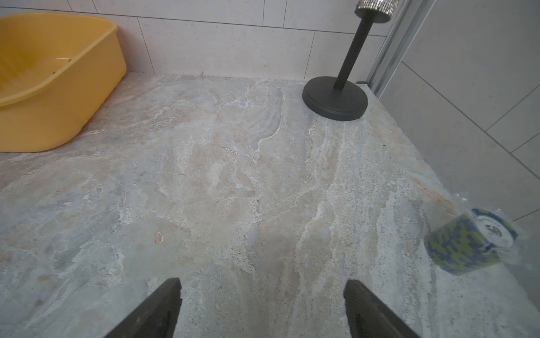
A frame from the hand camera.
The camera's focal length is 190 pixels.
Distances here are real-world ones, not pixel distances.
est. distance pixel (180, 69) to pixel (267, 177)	301mm
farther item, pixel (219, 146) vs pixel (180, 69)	pixel (180, 69)
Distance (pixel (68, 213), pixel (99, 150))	85mm
